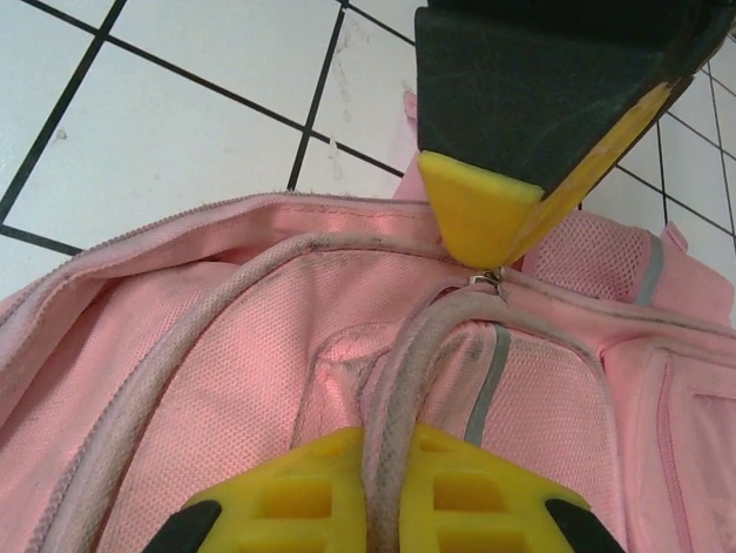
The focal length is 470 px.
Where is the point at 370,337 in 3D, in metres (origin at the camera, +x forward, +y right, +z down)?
(0.123, 0.001, 0.016)

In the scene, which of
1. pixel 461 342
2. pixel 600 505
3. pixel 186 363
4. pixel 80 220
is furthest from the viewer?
pixel 80 220

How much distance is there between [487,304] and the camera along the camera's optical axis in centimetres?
12.5

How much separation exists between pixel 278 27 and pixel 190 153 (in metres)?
0.096

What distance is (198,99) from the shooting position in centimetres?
21.9

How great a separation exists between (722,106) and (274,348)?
591mm

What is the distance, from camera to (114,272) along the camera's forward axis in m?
0.116

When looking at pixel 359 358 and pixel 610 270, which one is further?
pixel 610 270

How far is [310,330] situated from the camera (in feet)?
0.387

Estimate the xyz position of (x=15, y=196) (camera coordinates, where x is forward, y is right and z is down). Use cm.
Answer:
(17.3, -13.3, -3.0)

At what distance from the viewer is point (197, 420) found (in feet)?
0.315

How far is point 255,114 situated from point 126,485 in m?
0.189

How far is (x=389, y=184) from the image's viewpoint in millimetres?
257

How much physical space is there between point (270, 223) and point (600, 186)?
0.299m

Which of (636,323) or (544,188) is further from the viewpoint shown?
(636,323)

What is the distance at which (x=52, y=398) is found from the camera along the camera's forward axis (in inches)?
4.28

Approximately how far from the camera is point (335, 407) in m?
0.109

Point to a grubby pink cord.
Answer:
(396, 346)
